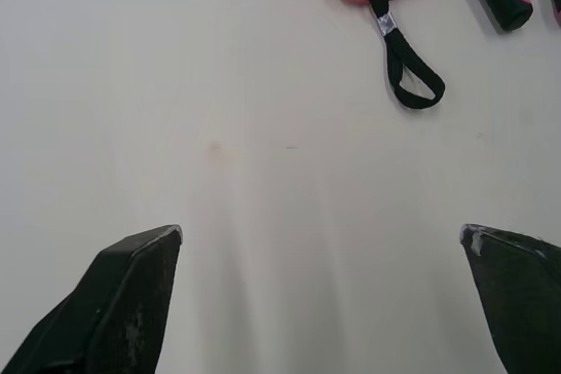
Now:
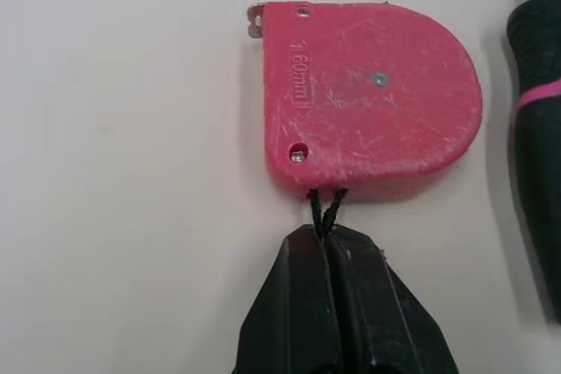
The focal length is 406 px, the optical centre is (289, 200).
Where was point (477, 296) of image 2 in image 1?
[463, 25]
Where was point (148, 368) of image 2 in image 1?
[319, 93]
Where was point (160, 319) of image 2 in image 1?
[315, 72]
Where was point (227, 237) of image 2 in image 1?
[333, 28]
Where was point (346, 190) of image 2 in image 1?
out of view
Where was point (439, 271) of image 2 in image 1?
[442, 18]
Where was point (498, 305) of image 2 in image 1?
[474, 26]
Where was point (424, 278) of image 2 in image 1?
[436, 23]
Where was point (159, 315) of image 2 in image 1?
[314, 71]
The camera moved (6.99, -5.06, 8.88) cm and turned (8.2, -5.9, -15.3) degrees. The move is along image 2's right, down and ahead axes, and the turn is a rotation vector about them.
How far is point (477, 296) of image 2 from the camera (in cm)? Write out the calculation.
Match in image 1: (463, 25)
Lens distortion: small
Without the rotation = (463, 25) rotated by (-8.2, 5.9, 15.3) degrees = (540, 139)
Parallax in y = 139 − 296 = -157 px
Pixels from centre = 139 − 200 = -61 px
Depth = (focal length × move down − pixels from centre × move ahead) ÷ parallax = (406 × (-5.06) − (-61) × 8.88) ÷ (-157) = (-2054.36 − (-541.68)) ÷ (-157) = -1512.68 ÷ (-157) = 9.6 cm
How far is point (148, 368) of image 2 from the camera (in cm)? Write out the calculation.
Match in image 1: (319, 93)
Lens distortion: small
Without the rotation = (319, 93) rotated by (-8.2, 5.9, 15.3) degrees = (379, 168)
Parallax in x = 379 − 148 = 231 px
Pixels from centre = 379 − 289 = 90 px
Depth = (focal length × move right − pixels from centre × move ahead) ÷ parallax = (406 × 6.99 − 90 × 8.88) ÷ 231 = (2837.94 − 799.2) ÷ 231 = 2038.74 ÷ 231 = 8.8 cm
